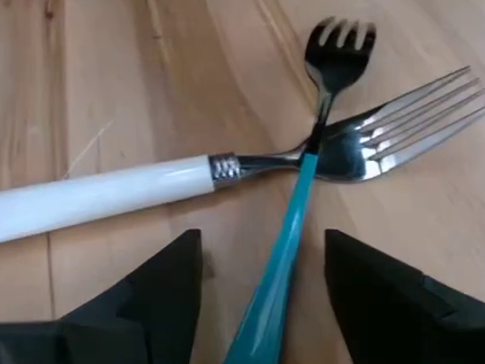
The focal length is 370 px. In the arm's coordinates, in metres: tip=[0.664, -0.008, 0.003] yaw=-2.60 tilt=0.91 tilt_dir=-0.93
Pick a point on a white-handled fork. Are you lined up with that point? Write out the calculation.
White-handled fork: pixel (88, 196)
Spot straight below the gripper: (268, 243)
Offset right in the picture ≈ -0.044 m
Offset up in the picture ≈ 0.003 m
Picture right, in the arm's axes = (cos(yaw), sin(yaw)) = (cos(-2.60), sin(-2.60)) = (-0.857, -0.516)
Picture up, in the arm's axes = (-sin(yaw), cos(yaw)) = (0.516, -0.857)
Move = offset right × picture right + offset up × picture up = -0.044 × (-0.857, -0.516) + 0.003 × (0.516, -0.857) = (0.039, 0.020) m
New position = tip + move = (0.664, -0.008) + (0.039, 0.020) = (0.703, 0.012) m
Length of the move = √(0.039² + 0.020²) = 0.044 m
Lined up (within 0.02 m)? 0.044 ≥ 0.02, so no
